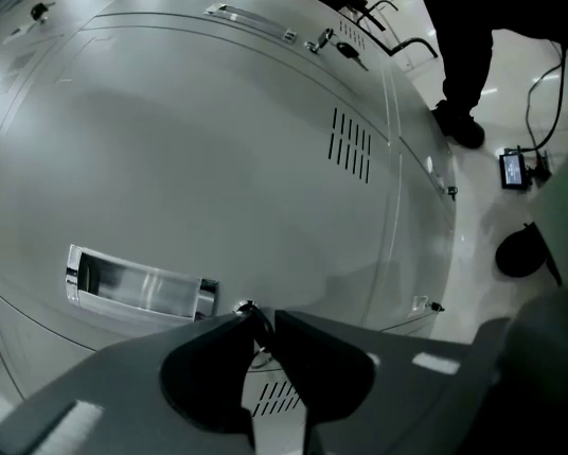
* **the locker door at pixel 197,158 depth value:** 8.6 centimeters.
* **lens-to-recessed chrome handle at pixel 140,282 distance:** 6.9 centimeters.
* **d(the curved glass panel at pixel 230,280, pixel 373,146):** Not visible.
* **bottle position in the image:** Not found.
